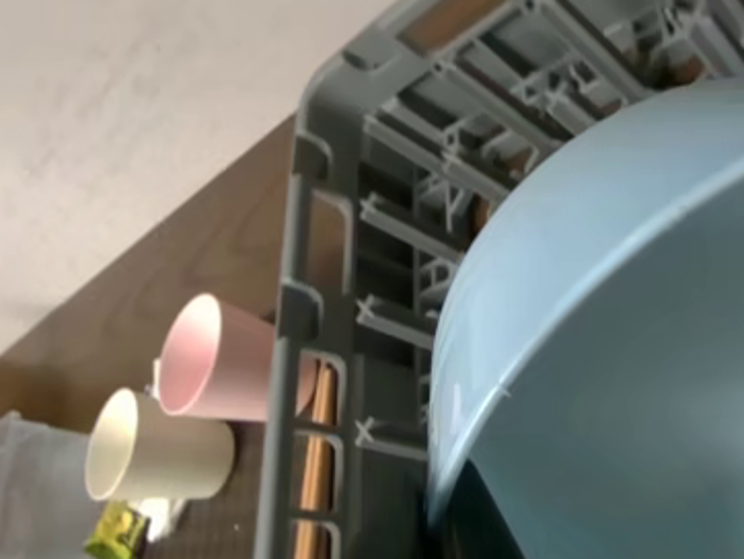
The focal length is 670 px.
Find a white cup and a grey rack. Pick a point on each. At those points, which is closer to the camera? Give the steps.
White cup: at (157, 455), depth ≈ 44.7 cm
Grey rack: at (621, 1), depth ≈ 34.2 cm
Compare the depths: 34.2 < 44.7
Closer: grey rack
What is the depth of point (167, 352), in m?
0.444
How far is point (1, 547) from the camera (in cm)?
57.3
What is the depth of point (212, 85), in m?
0.596
